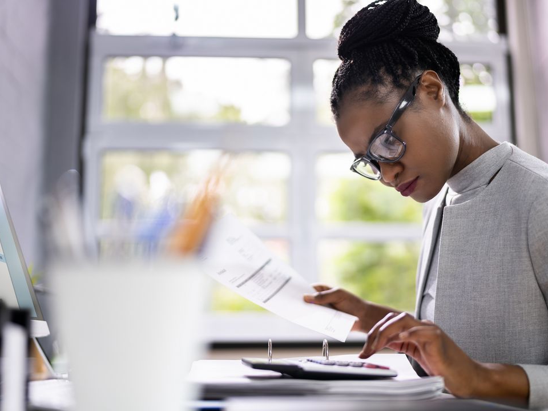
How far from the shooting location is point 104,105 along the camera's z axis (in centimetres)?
283

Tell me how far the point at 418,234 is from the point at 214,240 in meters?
2.50

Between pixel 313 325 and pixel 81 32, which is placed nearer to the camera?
pixel 313 325

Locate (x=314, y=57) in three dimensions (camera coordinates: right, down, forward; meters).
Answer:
(0.20, -0.75, 2.85)

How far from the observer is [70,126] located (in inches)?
107

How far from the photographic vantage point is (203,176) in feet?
1.06

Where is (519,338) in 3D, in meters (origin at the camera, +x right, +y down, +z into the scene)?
(0.38, 0.21, 0.86)

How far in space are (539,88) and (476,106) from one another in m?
0.31

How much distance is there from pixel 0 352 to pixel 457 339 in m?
0.75

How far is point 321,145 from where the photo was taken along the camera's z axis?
276cm

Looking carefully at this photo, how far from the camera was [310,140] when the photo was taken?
277 centimetres

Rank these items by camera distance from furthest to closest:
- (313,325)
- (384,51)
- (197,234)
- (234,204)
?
(234,204) → (384,51) → (313,325) → (197,234)

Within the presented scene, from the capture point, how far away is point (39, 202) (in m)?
2.50

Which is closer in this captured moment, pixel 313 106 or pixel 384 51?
pixel 384 51

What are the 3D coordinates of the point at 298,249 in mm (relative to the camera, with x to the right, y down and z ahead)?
(120, 210, 2701)

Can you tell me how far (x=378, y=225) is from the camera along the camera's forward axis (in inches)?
108

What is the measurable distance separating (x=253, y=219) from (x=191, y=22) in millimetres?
1057

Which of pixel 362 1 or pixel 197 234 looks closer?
pixel 197 234

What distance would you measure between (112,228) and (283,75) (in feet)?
8.66

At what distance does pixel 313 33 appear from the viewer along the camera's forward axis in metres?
2.91

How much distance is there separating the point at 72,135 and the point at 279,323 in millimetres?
1337

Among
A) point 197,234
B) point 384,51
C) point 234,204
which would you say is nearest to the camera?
point 197,234

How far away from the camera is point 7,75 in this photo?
227 cm
